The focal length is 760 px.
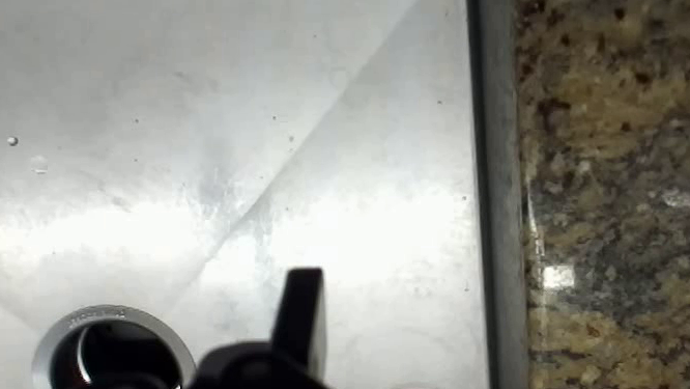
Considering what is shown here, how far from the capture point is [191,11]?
472 mm

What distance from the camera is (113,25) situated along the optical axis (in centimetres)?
47.7

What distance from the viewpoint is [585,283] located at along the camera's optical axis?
332 mm

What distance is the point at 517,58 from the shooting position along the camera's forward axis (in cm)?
31.4

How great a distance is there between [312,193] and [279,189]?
2.2cm

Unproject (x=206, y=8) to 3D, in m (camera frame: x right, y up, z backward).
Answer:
(-0.083, 0.112, -0.471)

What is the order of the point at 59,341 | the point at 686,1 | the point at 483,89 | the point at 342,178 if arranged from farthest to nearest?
the point at 59,341 → the point at 342,178 → the point at 483,89 → the point at 686,1

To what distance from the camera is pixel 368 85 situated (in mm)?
474

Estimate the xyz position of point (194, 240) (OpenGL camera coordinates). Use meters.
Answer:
(-0.099, -0.030, -0.507)

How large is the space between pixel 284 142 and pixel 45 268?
0.606 feet

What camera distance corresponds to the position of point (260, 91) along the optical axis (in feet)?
1.576

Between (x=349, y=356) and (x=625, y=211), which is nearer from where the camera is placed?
(x=625, y=211)

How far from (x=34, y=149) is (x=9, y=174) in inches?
0.96

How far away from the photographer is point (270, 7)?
46.8 centimetres

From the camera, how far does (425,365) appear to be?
0.509 meters

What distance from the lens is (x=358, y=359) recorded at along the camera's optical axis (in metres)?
0.514

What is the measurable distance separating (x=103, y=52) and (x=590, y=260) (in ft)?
1.050

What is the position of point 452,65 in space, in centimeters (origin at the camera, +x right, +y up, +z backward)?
(6.6, 7.9, -46.6)

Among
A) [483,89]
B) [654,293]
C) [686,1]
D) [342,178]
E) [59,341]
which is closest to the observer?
[686,1]

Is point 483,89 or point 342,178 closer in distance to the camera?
point 483,89

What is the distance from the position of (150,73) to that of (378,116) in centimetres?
14.4

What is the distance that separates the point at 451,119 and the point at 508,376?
0.160 meters

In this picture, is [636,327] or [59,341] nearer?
[636,327]
